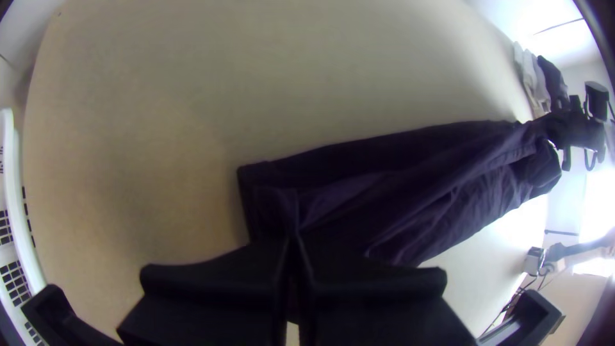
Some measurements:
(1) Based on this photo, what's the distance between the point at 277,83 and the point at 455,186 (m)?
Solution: Close to 0.211 metres.
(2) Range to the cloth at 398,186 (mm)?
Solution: Its depth is about 178 millimetres.
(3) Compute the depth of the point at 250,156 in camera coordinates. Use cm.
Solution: Close to 15.8 centimetres.
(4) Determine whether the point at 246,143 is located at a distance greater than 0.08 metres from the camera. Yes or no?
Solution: Yes.
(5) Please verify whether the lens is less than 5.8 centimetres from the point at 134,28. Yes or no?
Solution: No.
